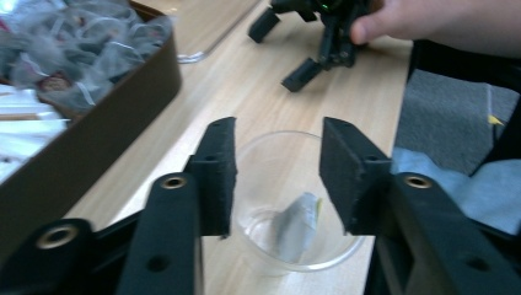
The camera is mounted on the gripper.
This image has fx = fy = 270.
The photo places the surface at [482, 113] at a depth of 118.5 cm.
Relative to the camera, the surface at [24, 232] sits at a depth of 17.5 cm.
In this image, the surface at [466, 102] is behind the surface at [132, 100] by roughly 100.0 cm.
